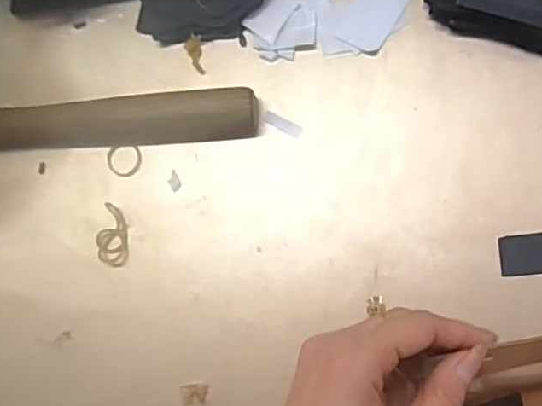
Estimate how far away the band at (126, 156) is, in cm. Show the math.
Opposite edges: (106, 161), (142, 161)
Actual size ≈ 2.1 cm
Apparent size = 142 - 106 = 36 px
Focal length ≈ 600 px
Depth = focal length · actual size / apparent size = 600 · 2.1 / 36 = 35.0 cm
